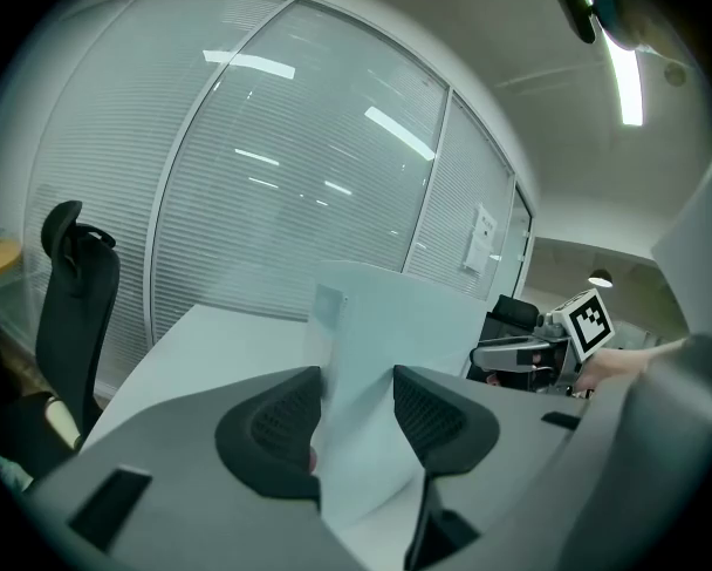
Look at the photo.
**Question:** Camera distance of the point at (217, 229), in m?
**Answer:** 0.556 meters

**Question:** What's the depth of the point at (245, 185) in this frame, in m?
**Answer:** 0.555 meters

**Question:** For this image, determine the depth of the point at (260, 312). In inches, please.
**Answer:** 27.7 inches

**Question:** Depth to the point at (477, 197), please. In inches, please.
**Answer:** 43.9 inches

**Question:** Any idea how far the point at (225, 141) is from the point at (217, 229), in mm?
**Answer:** 346 millimeters

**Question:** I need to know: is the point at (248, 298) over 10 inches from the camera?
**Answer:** yep

